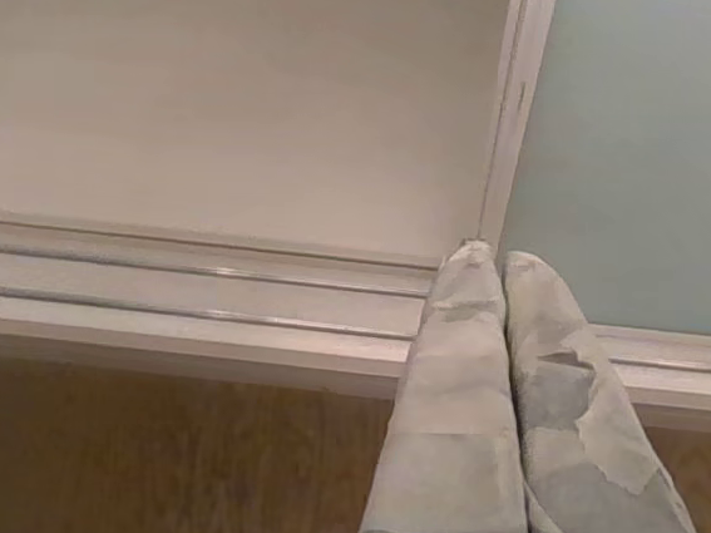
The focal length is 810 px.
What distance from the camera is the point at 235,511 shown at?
2.174ft

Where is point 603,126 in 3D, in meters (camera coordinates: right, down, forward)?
(0.148, -0.084, 0.478)

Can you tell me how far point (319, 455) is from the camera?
0.681m

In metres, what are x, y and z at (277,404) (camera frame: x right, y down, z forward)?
(-0.066, 0.120, 0.703)

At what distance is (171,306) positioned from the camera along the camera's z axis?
0.691m

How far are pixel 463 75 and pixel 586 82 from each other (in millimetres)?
348

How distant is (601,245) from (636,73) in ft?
0.620

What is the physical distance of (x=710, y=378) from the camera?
0.726m

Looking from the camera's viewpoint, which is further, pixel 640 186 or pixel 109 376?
pixel 109 376

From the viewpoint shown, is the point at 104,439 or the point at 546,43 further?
the point at 104,439

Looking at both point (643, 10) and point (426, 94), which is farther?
point (426, 94)

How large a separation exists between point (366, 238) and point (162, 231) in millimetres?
175

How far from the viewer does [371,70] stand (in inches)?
31.08

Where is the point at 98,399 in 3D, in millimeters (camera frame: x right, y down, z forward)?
(-220, 115, 711)

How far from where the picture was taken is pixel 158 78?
790mm

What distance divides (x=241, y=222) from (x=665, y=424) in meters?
0.444

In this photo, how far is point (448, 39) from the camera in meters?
0.803

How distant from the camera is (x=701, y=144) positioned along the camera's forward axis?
0.483m

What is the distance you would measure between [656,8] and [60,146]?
55.1 centimetres

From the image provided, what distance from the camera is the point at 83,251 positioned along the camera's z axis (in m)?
0.712

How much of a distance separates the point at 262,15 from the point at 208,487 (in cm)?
45.3
